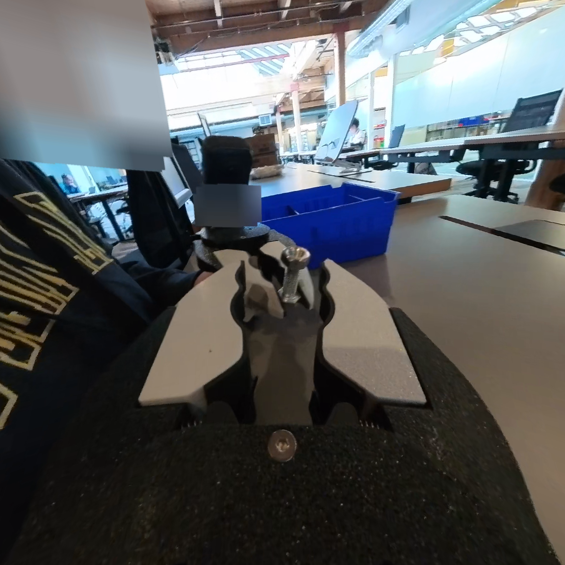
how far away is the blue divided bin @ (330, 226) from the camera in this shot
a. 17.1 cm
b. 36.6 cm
b.

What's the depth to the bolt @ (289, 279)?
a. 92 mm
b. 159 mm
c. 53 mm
b.

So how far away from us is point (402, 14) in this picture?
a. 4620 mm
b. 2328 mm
a.

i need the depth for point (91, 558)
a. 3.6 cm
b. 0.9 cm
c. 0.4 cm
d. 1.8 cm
a.

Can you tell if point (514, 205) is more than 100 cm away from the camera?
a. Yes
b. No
b.

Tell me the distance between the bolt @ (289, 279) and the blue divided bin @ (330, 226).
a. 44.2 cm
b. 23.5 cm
b.

